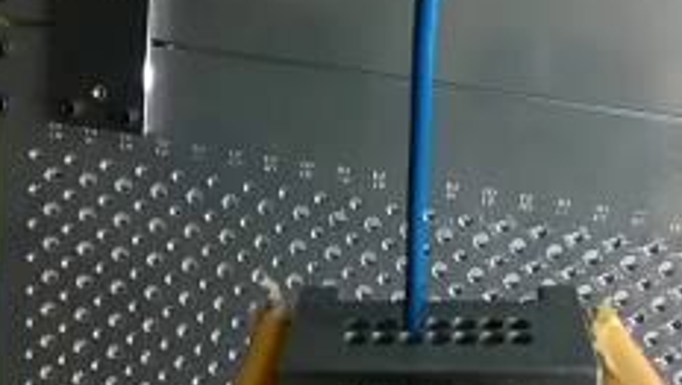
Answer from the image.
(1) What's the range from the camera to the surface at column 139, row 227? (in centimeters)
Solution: Around 50.8 centimeters.
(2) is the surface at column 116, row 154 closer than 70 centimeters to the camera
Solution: Yes.
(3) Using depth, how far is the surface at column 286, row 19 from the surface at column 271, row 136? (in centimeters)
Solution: Around 6.3 centimeters.
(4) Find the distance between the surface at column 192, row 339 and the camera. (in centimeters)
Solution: Around 51.7 centimeters.
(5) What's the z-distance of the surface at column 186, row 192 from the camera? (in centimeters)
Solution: Around 49.8 centimeters.
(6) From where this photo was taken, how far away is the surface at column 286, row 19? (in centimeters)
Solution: Around 46.5 centimeters.
